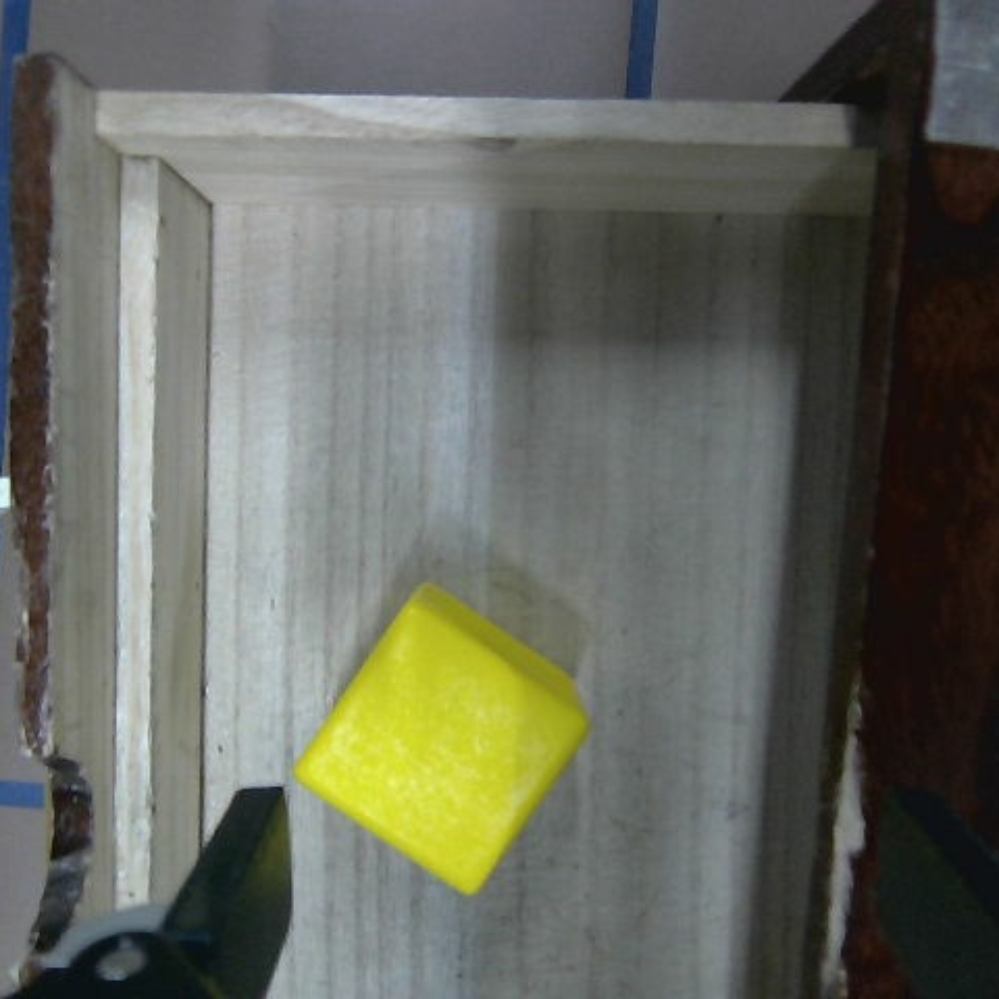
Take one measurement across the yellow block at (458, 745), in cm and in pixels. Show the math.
Actual size ≈ 5.2 cm
Opposite edges: (358, 676), (540, 801)
Size in the image = √((540 - 358)² + (801 - 676)²) = 221 px
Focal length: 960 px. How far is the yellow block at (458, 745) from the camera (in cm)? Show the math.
Distance = focal length · actual size / size in the image = 960 · 5.2 / 221 = 22.6 cm
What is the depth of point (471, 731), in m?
0.227
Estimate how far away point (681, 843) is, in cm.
25.8
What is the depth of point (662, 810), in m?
0.258
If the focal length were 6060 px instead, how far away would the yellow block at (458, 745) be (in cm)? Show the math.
Distance = focal length · actual size / size in the image = 6060 · 5.2 / 221 = 142.6 cm
